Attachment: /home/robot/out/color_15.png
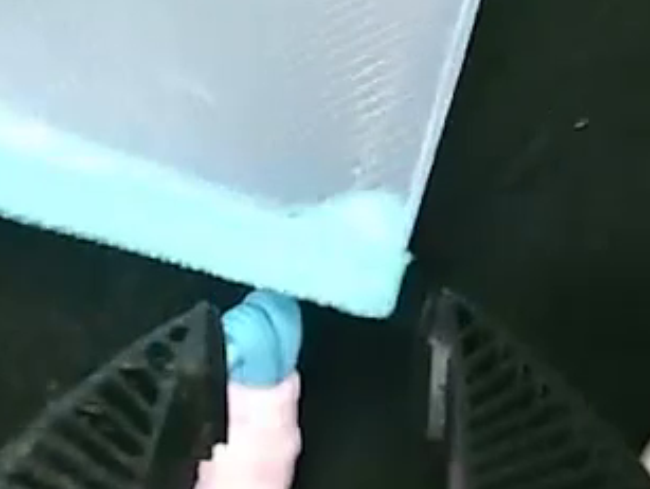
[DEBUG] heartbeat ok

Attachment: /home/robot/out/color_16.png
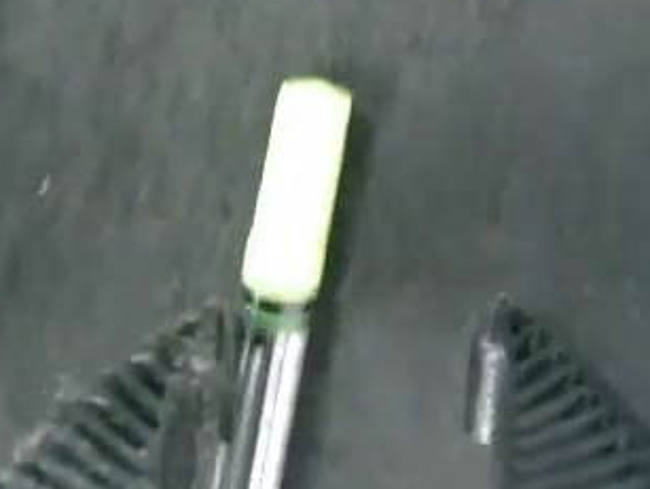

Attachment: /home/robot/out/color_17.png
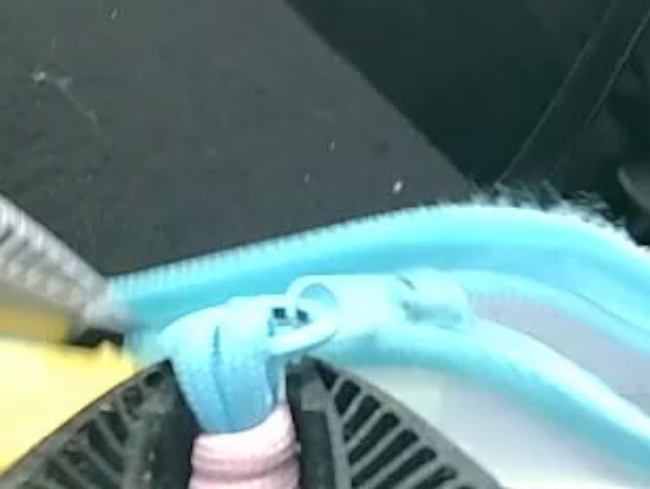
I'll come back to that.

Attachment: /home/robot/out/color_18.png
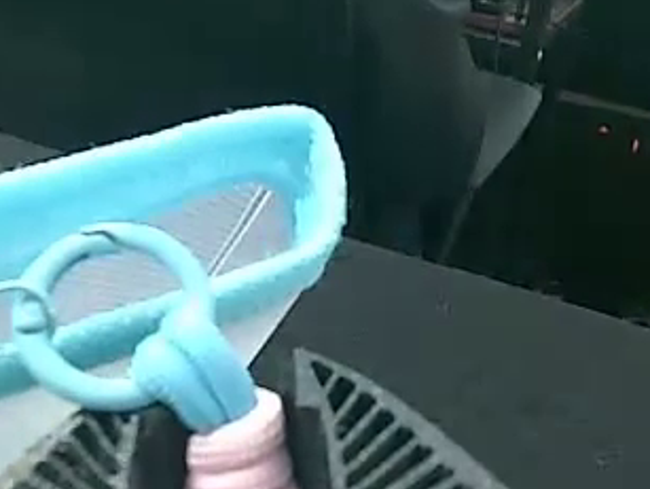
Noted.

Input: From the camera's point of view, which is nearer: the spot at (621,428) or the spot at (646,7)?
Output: spot at (621,428)
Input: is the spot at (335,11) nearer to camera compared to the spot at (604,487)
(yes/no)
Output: No
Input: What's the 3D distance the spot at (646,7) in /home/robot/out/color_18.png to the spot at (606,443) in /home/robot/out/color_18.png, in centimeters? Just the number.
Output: 125.5
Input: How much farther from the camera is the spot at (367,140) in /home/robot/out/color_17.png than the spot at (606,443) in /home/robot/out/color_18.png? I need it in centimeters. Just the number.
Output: 15.0
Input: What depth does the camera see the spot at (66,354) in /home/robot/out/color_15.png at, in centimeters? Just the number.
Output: 17.2
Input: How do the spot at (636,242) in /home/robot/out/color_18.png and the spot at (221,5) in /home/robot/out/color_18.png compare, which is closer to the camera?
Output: spot at (221,5) in /home/robot/out/color_18.png
